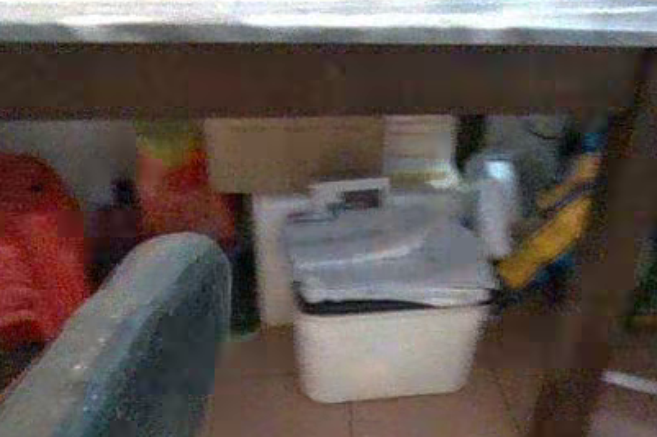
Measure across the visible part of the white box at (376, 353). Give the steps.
Real span ≈ 28.5 cm
Opposite edges: (297, 356), (474, 351)
Span in the image = √((474 - 297)² + (356 - 351)²) = 177 px
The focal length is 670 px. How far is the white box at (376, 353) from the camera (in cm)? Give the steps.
Distance from the camera = focal length · real span / span in the image = 670 · 28.5 / 177 = 107.9 cm
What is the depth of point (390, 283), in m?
0.99
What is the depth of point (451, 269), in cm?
102.9
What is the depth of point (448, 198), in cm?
115.5
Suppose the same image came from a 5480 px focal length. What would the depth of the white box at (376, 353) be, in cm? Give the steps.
Distance from the camera = focal length · real span / span in the image = 5480 · 28.5 / 177 = 882.4 cm
